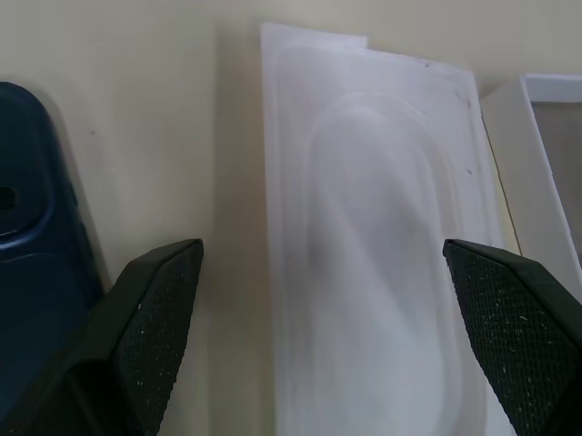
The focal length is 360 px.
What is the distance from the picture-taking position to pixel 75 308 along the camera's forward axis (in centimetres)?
8.7

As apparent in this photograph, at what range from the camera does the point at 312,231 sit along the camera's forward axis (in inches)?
4.42

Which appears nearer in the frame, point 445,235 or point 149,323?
point 149,323

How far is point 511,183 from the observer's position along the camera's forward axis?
0.497 feet

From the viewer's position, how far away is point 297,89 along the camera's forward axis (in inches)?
4.93

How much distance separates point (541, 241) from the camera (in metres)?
0.142

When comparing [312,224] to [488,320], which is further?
[312,224]

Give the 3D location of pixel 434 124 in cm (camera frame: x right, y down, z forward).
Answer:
(5.7, -3.8, 14.3)

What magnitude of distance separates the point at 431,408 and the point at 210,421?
2.80 inches

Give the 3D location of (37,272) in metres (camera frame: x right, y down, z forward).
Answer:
(-0.061, 0.013, 0.086)

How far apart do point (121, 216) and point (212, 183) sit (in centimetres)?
2.8

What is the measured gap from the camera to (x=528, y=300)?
67 mm

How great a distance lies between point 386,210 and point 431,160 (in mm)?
32

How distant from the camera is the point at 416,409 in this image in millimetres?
113

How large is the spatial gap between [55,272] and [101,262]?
0.012 meters

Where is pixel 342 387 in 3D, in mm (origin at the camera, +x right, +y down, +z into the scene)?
(15, 49, 103)

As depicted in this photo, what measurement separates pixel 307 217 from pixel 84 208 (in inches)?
2.55

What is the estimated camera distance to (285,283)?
0.343 ft

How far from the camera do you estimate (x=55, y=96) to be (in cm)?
10.4

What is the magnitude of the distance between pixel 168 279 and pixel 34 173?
4.7 centimetres

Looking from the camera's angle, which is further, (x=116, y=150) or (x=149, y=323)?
(x=116, y=150)
